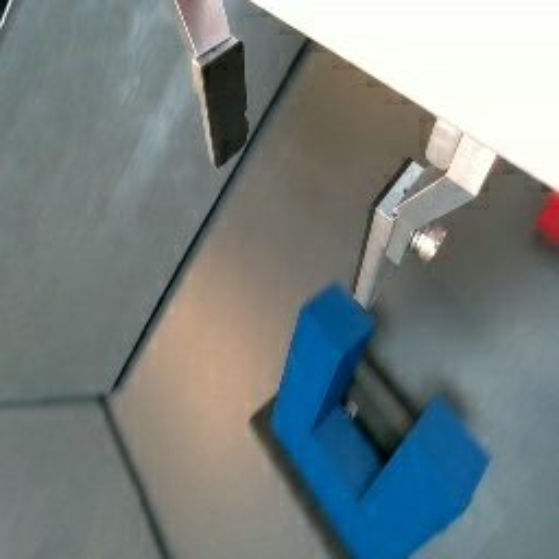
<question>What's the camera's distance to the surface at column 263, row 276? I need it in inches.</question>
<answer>~12.1 inches</answer>
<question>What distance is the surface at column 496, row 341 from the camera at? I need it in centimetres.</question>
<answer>~22.0 centimetres</answer>
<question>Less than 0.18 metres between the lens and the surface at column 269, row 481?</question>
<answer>No</answer>
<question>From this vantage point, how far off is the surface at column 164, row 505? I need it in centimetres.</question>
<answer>~32.5 centimetres</answer>
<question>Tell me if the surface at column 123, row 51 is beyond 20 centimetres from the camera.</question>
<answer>Yes</answer>
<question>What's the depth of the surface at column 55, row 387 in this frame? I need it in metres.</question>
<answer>~0.359 metres</answer>
